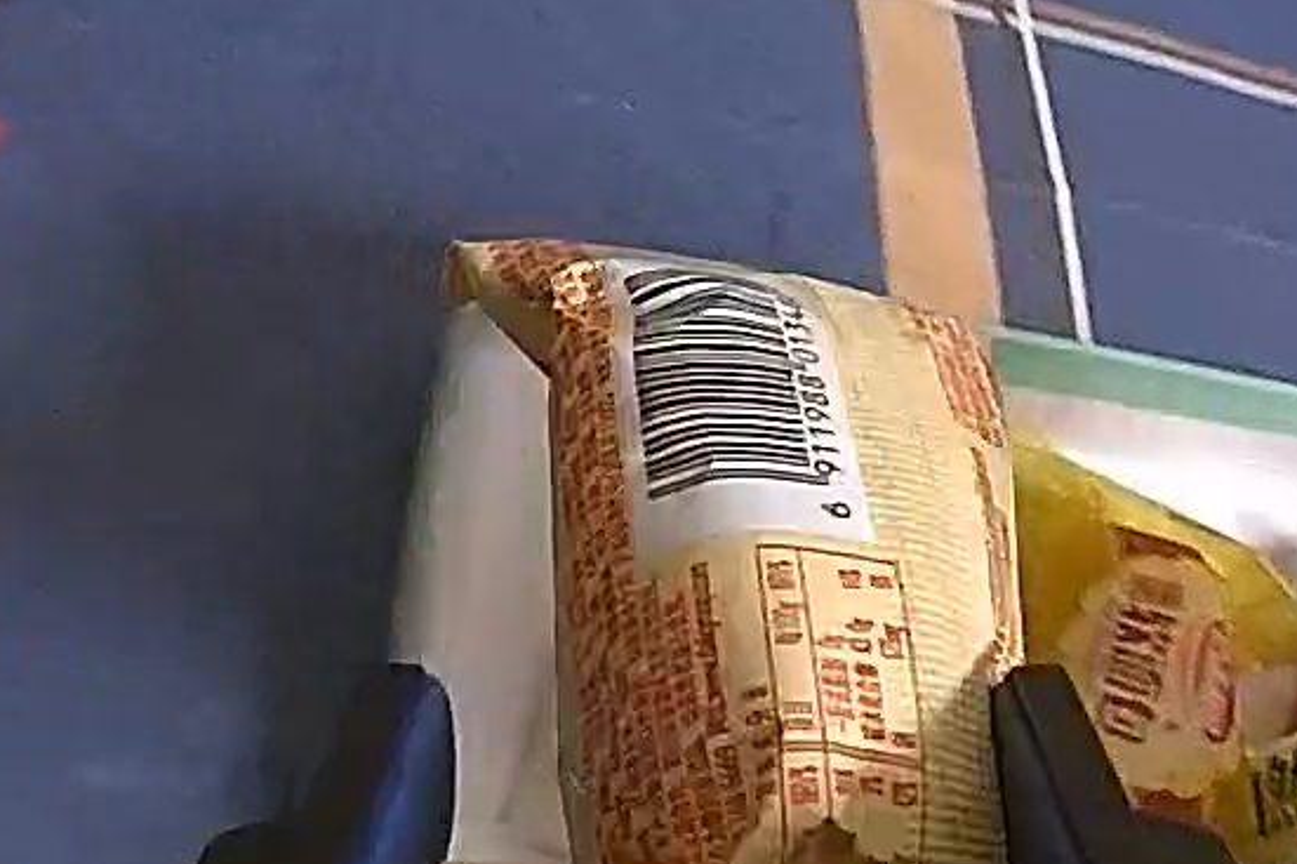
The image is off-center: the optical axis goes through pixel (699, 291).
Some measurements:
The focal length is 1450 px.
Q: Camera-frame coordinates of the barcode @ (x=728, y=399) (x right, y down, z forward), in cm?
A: (0.3, 0.7, 13.9)
